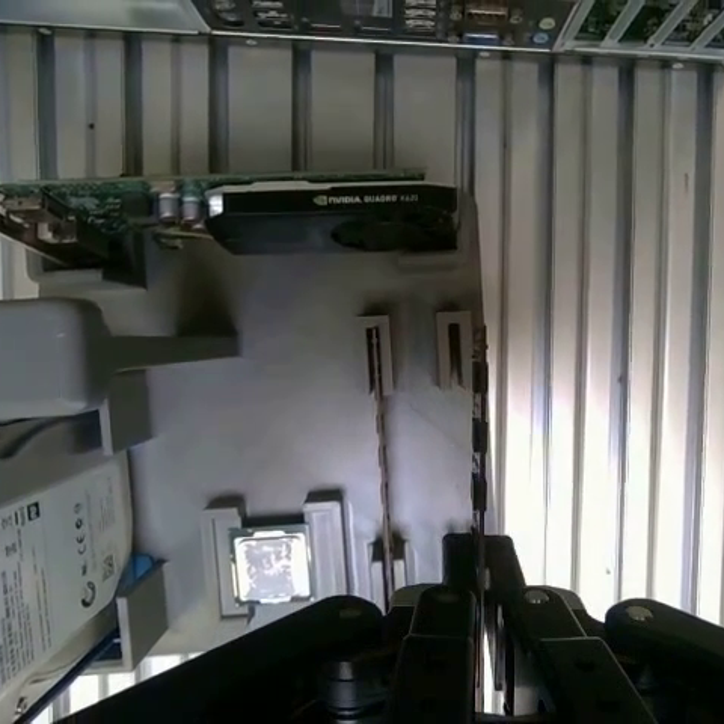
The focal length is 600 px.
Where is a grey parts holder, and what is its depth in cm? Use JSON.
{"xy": [38, 358], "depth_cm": 14.1}
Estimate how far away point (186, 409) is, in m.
0.276
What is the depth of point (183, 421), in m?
0.276
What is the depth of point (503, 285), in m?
0.287
